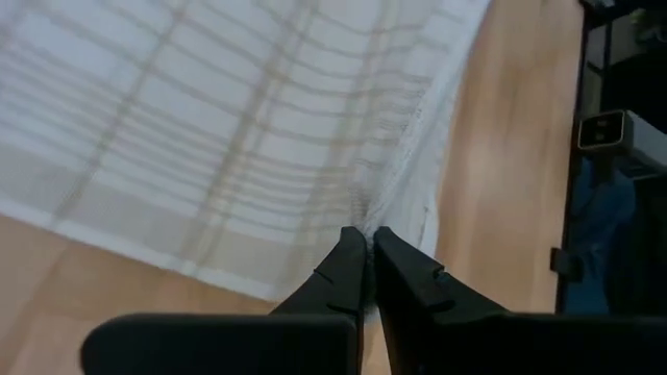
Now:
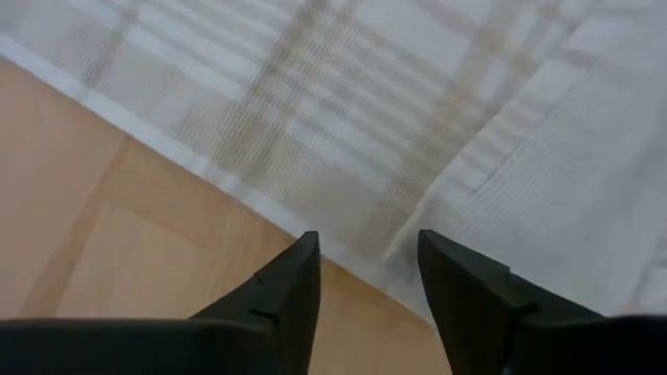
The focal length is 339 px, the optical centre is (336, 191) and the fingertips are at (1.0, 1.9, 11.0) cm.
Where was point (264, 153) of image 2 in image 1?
[212, 243]
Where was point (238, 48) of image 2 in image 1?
[190, 182]
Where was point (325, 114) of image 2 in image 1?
[250, 213]
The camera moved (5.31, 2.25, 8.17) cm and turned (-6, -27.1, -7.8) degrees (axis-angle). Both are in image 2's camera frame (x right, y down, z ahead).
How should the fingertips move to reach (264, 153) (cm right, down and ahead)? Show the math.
Same point in image 1: (212, 243)
Lens distortion: small
With the camera's turn undone = (212, 243) rotated by (6, 27.1, 7.8) degrees = (375, 199)
Disparity in x = 375 - 264 = 111 px
Pixels from centre = 375 - 336 = 39 px
Depth = (focal length * move right - pixels from centre * move ahead) / disparity = (339 * 5.31 - 39 * 8.17) / 111 = (1800.09 - 318.63) / 111 = 1481.46 / 111 = 13.3 cm
Right of the camera = (x - centre x) * depth / focal length = (264 - 336) * 13.3 / 339 = -2.8 cm
Down from the camera = (y - centre y) * depth / focal length = (153 - 191) * 13.3 / 339 = -1.5 cm
Offset = (right, down, depth) - fingertips = (-2.8, -1.5, 13.3) - (1.0, 1.9, 11.0) = (-3.8, -3.4, 2.3) cm
Would the fingertips close on that exact spot? no
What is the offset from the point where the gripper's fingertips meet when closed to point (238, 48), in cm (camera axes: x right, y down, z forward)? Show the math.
Same point in image 1: (190, 182)
Lens distortion: small
With the camera's turn undone = (190, 182) rotated by (6, 27.1, 7.8) degrees = (362, 140)
Disparity in x = 362 - 238 = 124 px
Pixels from centre = 362 - 336 = 26 px
Depth = (focal length * move right - pixels from centre * move ahead) / disparity = (339 * 5.31 - 26 * 8.17) / 124 = (1800.09 - 212.42) / 124 = 1587.67 / 124 = 12.8 cm
Right of the camera = (x - centre x) * depth / focal length = (238 - 336) * 12.8 / 339 = -3.7 cm
Down from the camera = (y - centre y) * depth / focal length = (48 - 191) * 12.8 / 339 = -5.4 cm
Offset = (right, down, depth) - fingertips = (-3.7, -5.4, 12.8) - (1.0, 1.9, 11.0) = (-4.7, -7.3, 1.8) cm
Would the fingertips close on that exact spot? no
